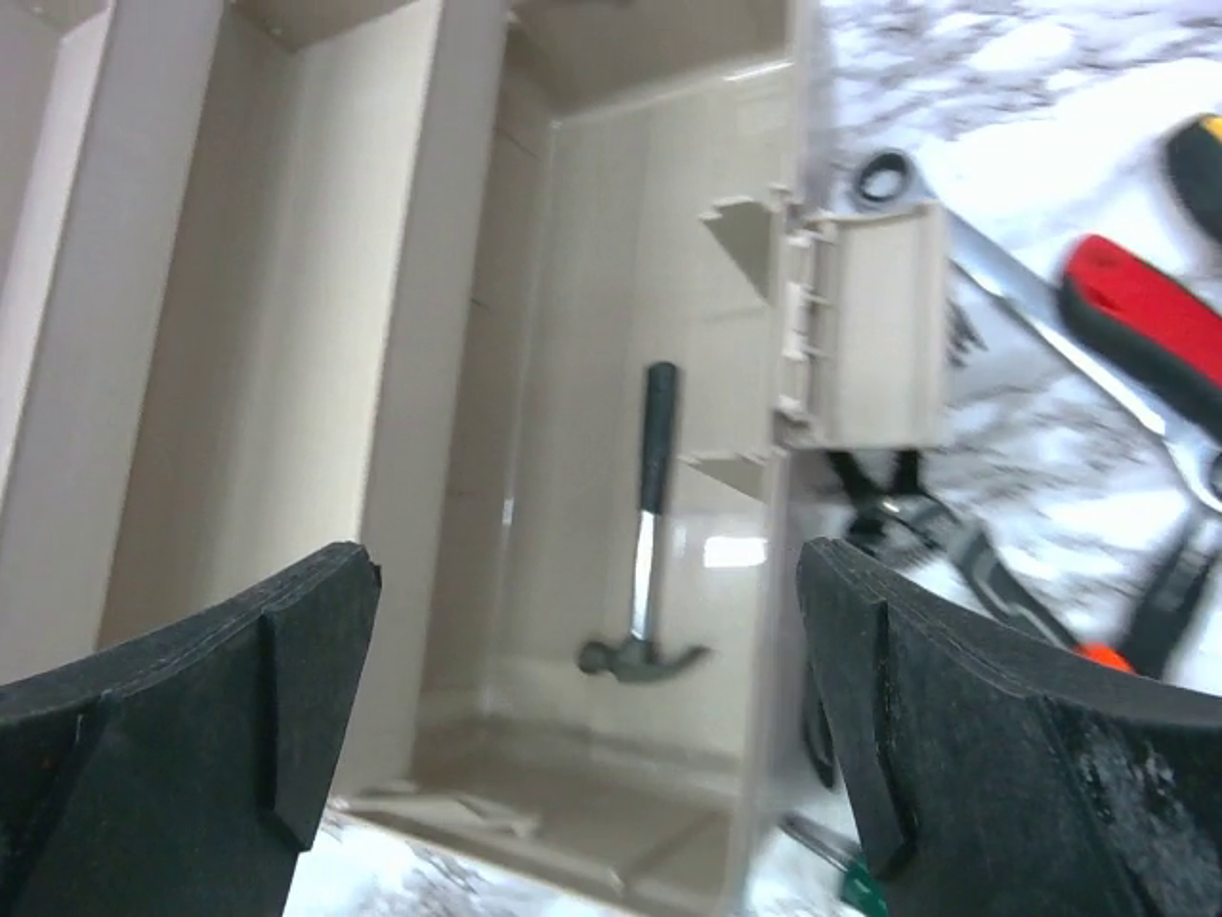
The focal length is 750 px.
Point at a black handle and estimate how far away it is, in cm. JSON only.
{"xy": [663, 373], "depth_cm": 40.3}
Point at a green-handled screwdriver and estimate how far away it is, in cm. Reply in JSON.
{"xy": [829, 851], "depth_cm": 32.8}
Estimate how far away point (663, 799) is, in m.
0.355
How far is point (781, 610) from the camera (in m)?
0.268
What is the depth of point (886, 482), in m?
0.345
